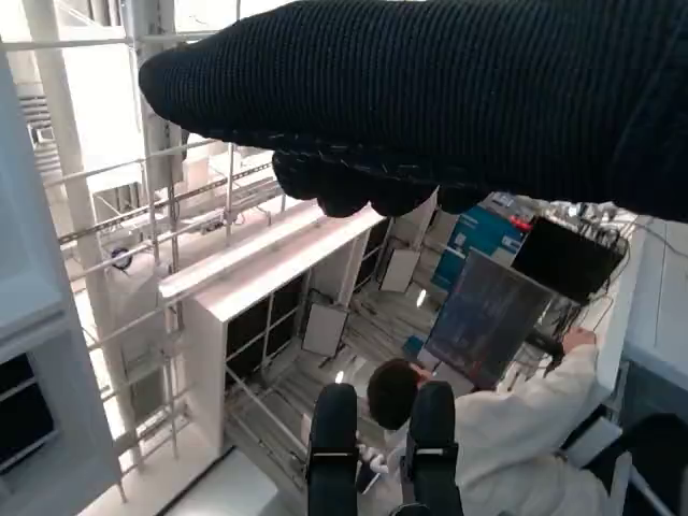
What distance separates the white coat near <505, 430> from the camera?
Somewhere near 82.3 centimeters.
I wonder if the surface at <530, 432> is further away from the camera than the surface at <277, 39>. (yes/no)
Yes.
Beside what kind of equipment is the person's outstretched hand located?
Next to the dark monitors
What's the z-distance of the surface at <228, 51> from the camera?
7.4 centimeters from the camera.
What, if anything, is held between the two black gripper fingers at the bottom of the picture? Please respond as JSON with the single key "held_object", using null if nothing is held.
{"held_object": null}
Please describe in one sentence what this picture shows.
The picture shows a tilted view of an indoor workspace with a dark-haired person in a pale top near dark monitors, white frames and railings to the left, two black gripper fingers at the bottom, and a large black ribbed object across the top.
Between the surface at <232, 122> and the surface at <662, 63>, which is further from where the shot was taken?
I'd go with the surface at <232, 122>.
